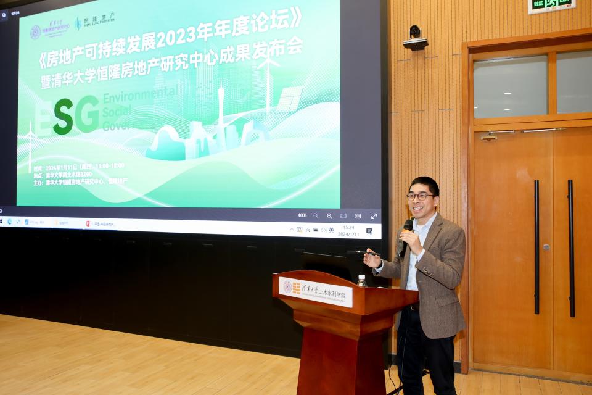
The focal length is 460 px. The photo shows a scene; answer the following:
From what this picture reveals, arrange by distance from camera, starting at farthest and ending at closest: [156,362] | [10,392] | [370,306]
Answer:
1. [156,362]
2. [10,392]
3. [370,306]

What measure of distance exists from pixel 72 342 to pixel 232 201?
6.75 ft

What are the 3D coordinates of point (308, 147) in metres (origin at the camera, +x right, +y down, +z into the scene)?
(0.10, -0.42, 3.84)

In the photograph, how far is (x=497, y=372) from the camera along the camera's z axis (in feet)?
12.1

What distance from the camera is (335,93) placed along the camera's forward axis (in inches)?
149

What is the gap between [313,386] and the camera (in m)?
2.30

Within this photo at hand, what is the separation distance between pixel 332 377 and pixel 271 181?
2.04 m

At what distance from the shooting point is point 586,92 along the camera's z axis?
3543mm

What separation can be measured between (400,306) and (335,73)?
217cm

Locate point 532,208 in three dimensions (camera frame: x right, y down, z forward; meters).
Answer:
(1.89, 0.09, 3.66)

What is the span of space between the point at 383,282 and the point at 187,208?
191 cm

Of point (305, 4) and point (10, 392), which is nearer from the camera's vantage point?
point (10, 392)

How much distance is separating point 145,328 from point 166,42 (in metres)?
2.81

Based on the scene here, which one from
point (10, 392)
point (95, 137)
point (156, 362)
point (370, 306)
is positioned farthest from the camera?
point (95, 137)

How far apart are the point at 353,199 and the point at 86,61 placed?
3243mm

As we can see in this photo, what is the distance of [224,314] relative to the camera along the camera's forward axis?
4223mm

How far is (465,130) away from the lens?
3643 millimetres

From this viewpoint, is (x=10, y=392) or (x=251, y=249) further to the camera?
(x=251, y=249)

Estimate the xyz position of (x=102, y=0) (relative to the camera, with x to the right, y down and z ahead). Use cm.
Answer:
(-202, -205, 477)

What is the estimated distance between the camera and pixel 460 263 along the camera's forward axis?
91.8 inches

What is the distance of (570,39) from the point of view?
347cm

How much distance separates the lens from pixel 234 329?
4.18 metres

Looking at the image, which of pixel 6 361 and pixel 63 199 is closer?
pixel 6 361
